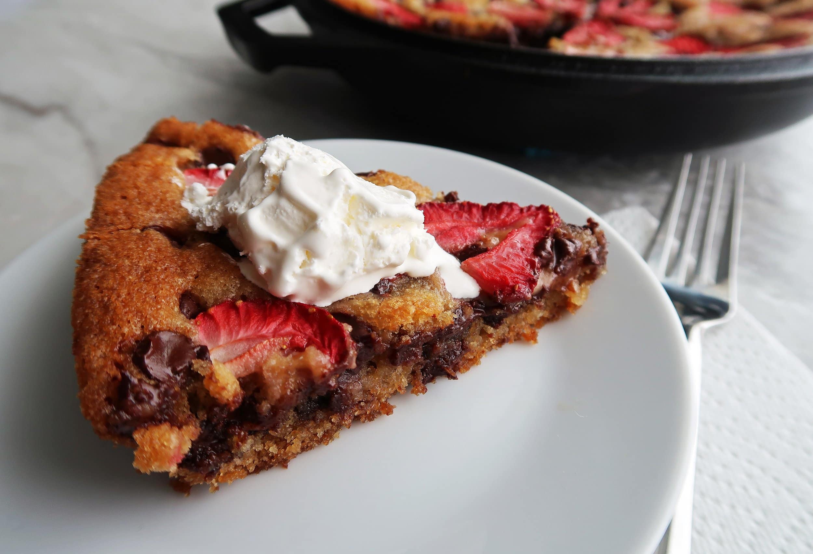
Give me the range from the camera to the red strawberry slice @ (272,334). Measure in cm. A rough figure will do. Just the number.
17
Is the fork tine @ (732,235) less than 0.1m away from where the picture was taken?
No
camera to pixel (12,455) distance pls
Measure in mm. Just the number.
165
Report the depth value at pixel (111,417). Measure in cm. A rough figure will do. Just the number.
15
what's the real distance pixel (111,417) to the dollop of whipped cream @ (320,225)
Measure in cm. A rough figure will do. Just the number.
5
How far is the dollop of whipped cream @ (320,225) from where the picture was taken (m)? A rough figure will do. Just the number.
0.16
